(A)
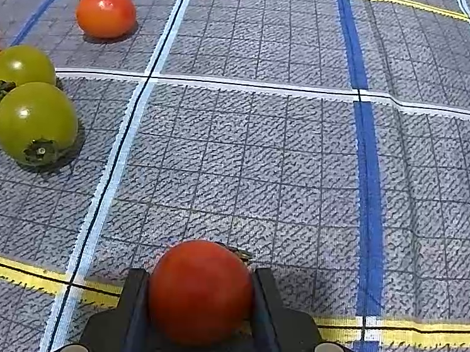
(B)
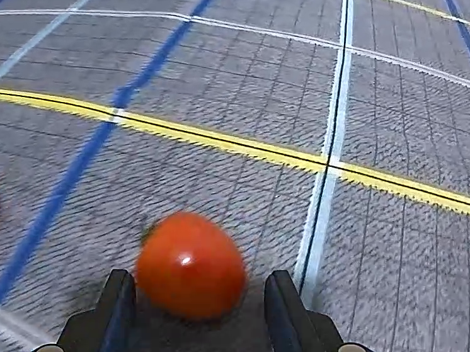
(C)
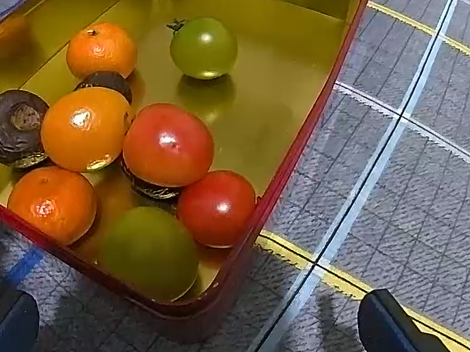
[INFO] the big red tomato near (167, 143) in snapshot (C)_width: 34 mm
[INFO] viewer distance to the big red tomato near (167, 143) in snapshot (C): 139 mm
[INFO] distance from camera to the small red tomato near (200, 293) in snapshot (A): 102 mm
